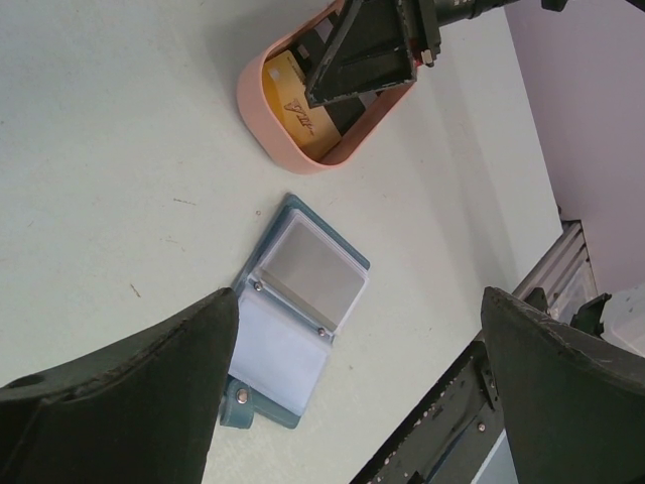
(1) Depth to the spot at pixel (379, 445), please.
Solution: ~405 mm.
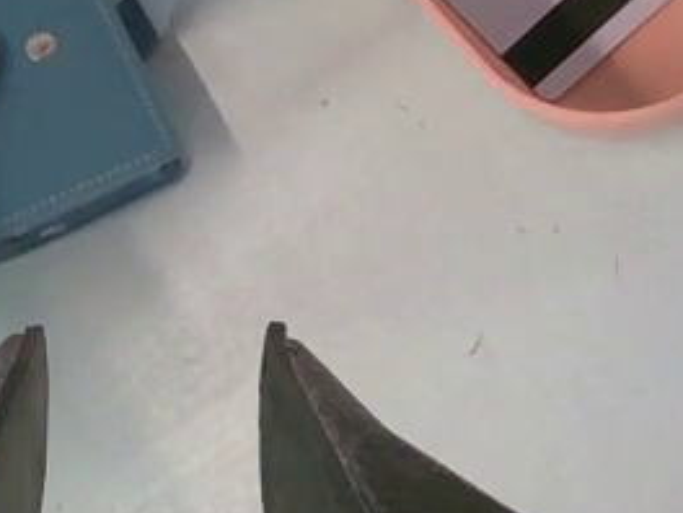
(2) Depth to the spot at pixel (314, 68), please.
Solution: ~333 mm.
